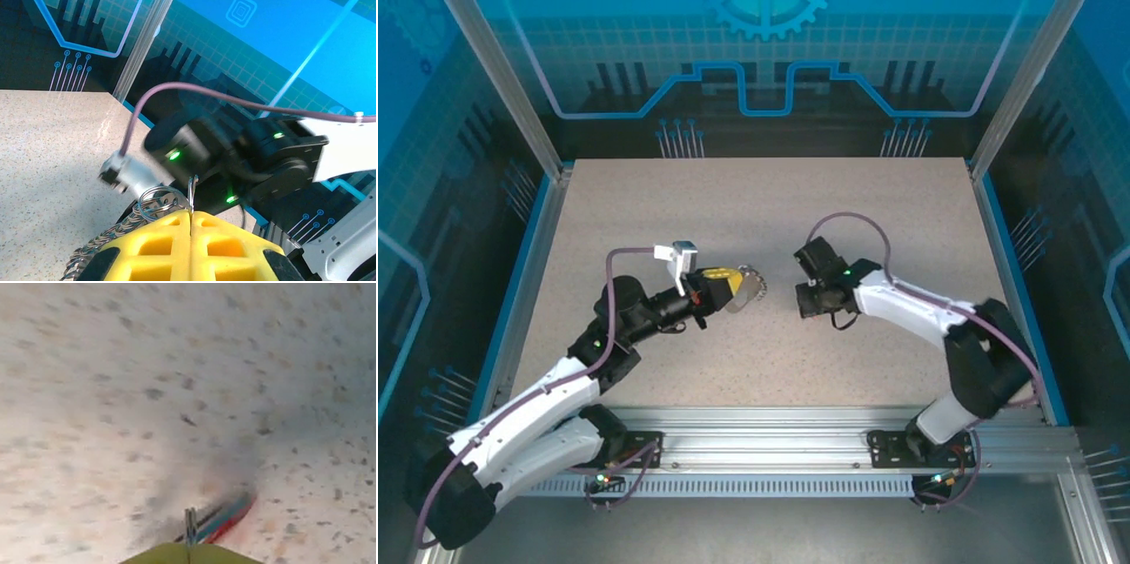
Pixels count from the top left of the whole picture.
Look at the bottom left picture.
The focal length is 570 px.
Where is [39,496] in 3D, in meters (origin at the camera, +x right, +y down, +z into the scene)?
(-0.042, 0.020, 0.162)

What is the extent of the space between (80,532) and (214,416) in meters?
0.050

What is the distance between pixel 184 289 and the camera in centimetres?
15.2

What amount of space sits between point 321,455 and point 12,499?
0.087 m

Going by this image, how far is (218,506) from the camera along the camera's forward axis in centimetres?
15.9

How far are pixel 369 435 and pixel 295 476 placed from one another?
23 mm

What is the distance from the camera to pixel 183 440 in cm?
15.7

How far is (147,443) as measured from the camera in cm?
15.8

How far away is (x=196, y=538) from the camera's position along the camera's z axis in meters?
0.156

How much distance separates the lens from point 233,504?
159mm

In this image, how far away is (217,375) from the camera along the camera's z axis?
0.154 meters

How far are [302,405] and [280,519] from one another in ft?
0.104

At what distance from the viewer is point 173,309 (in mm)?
153

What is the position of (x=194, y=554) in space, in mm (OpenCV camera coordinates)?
(1, 19, 88)
